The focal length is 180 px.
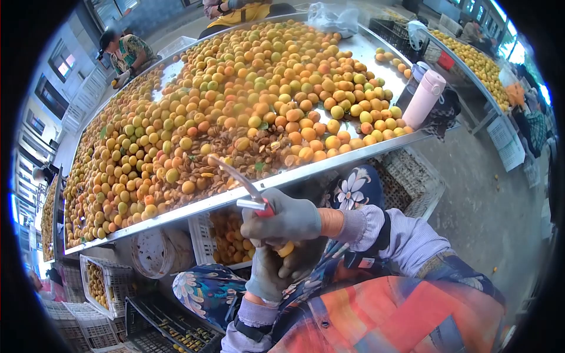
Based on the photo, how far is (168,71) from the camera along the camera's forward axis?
28.84 inches

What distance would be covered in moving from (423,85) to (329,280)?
1.744 ft

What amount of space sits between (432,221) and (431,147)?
49.7 cm

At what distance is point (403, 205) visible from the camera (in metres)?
0.77

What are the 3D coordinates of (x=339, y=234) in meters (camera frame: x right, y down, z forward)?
(0.078, 0.078, 0.254)

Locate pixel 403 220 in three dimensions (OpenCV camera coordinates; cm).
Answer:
(19.7, 6.6, 25.8)

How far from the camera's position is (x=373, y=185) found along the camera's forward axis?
37.5cm

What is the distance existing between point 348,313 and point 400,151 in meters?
0.69

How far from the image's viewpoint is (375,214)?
0.854 feet

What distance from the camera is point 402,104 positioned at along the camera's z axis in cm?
45.4

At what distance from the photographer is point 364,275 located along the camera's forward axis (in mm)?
327

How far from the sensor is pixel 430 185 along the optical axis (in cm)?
61.2

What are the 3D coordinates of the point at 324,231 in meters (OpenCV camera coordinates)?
(0.053, 0.071, 0.250)

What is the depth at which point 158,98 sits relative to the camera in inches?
25.80

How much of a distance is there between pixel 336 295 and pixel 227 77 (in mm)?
720

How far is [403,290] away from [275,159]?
390 mm

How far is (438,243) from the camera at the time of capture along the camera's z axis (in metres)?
0.20

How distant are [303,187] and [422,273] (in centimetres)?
68.8
